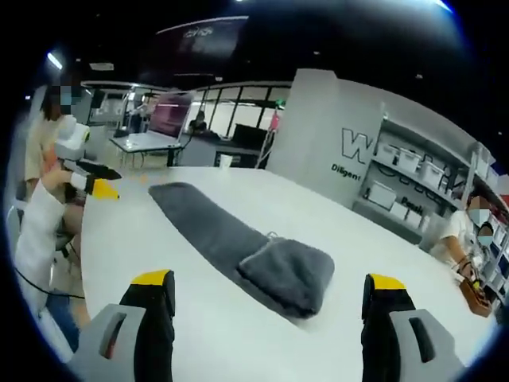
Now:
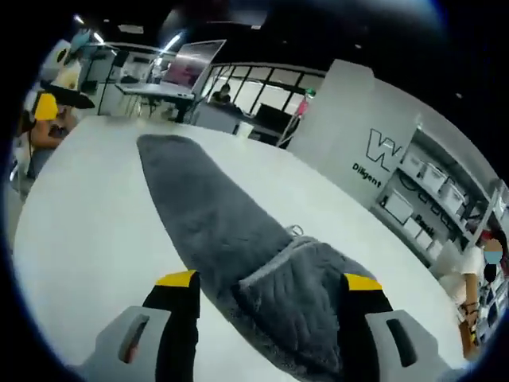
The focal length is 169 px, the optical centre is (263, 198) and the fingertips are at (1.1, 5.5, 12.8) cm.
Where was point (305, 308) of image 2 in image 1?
[277, 273]
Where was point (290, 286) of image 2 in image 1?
[267, 262]
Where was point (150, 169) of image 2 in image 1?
[170, 213]
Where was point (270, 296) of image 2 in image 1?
[256, 268]
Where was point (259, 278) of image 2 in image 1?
[248, 259]
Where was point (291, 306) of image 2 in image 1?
[269, 272]
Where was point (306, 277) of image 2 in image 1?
[277, 257]
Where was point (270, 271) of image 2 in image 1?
[255, 256]
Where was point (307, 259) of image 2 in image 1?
[277, 248]
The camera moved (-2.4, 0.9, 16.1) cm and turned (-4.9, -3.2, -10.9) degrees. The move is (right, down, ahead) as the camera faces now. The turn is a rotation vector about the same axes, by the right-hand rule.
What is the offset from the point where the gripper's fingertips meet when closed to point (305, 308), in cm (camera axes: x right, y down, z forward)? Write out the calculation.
Same point in image 1: (277, 273)
Lens distortion: too large to triangulate
Depth ≈ 13.9 cm
Right of the camera ≈ 4.2 cm
Down from the camera ≈ 11.0 cm
Offset = (right, down, depth) - fingertips = (4.2, 11.0, 13.9) - (1.1, 5.5, 12.8) = (3.1, 5.5, 1.1) cm
Between the fingers? no
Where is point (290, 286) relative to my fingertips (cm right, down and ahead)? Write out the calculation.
Same point in image 1: (267, 262)
Lens distortion: too large to triangulate
Depth ≈ 15.6 cm
Right of the camera ≈ 2.8 cm
Down from the camera ≈ 9.1 cm
Offset = (right, down, depth) - fingertips = (2.8, 9.1, 15.6) - (1.1, 5.5, 12.8) = (1.7, 3.6, 2.8) cm
Between the fingers? no
